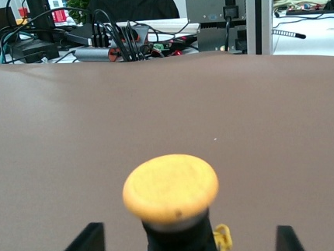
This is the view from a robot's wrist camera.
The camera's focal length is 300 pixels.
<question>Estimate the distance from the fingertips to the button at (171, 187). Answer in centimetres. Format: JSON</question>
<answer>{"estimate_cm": 6.4}</answer>
